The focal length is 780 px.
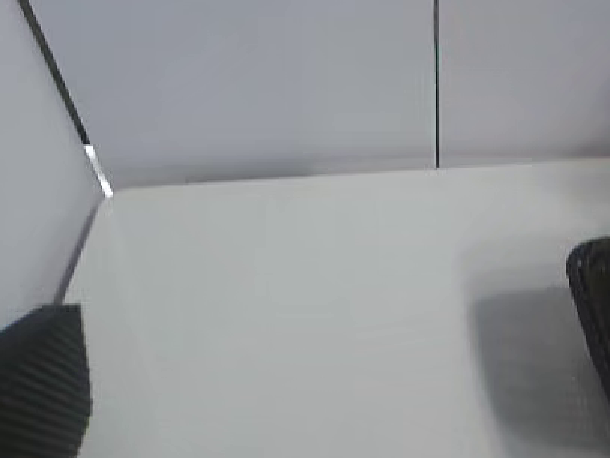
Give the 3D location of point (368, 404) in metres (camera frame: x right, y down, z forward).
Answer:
(0.046, 0.125, 0.561)

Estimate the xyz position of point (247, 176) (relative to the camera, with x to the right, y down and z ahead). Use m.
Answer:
(-0.057, -0.052, 0.772)

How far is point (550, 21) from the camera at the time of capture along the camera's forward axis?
2.046 ft

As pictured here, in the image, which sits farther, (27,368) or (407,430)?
(407,430)

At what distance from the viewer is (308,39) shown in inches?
25.67

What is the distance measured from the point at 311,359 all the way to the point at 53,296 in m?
0.255

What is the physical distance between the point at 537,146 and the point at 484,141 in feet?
0.169

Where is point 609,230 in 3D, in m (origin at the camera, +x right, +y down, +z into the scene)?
(0.252, 0.002, 0.631)

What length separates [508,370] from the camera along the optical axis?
56.3 cm

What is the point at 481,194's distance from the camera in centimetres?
67.5

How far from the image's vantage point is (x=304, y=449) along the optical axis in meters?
0.547

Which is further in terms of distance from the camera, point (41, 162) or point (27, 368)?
point (41, 162)

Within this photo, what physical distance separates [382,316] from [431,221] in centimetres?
10.4

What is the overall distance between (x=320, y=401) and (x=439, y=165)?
28.7 centimetres

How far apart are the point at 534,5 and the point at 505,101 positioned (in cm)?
10.2

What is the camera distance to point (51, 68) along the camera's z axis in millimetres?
695

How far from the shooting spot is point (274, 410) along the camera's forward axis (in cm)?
56.9

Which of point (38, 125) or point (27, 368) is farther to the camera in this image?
point (38, 125)

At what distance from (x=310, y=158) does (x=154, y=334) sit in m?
0.233

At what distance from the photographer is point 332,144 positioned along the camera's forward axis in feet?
2.426

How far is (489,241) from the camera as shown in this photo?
64.0 centimetres
